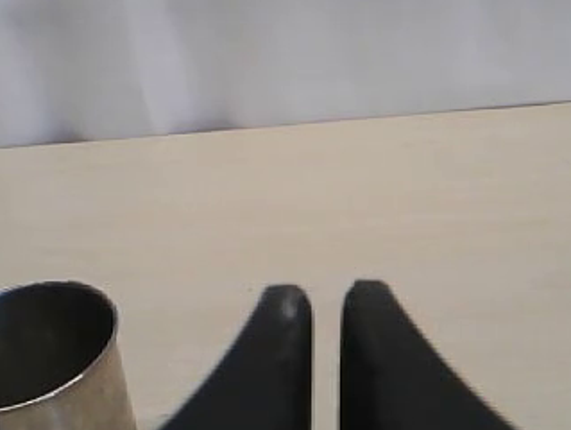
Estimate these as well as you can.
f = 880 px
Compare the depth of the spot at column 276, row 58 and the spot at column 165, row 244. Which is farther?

the spot at column 276, row 58

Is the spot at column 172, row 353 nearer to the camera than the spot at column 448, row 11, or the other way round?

the spot at column 172, row 353

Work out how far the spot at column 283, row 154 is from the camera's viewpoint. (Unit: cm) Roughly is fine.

67cm

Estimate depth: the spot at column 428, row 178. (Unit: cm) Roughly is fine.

61cm

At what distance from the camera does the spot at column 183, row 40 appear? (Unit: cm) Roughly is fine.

68cm

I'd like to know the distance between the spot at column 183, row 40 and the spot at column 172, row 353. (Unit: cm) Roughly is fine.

29cm

